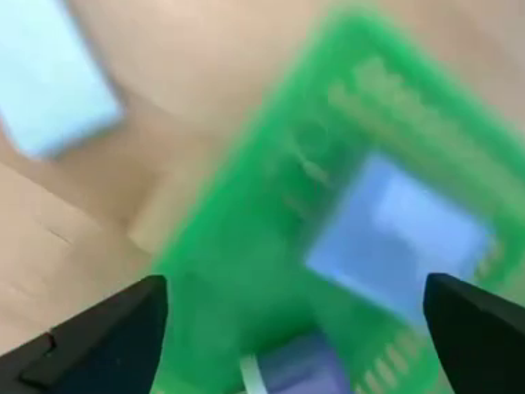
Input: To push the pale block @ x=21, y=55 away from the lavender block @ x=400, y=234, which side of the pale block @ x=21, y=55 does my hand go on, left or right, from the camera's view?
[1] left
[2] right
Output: 2
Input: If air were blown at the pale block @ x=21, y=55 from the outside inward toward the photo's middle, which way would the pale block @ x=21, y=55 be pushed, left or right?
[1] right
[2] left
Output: 1
